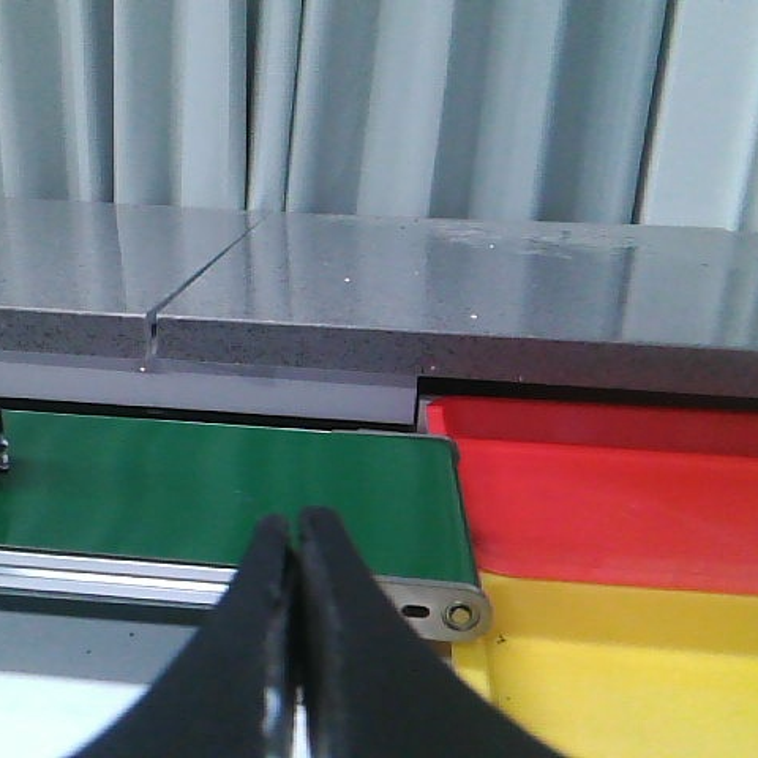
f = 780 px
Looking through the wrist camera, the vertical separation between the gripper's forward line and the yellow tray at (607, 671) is 207 millimetres down.
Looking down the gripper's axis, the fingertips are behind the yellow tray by 210 millimetres.
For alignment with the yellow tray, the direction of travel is right.
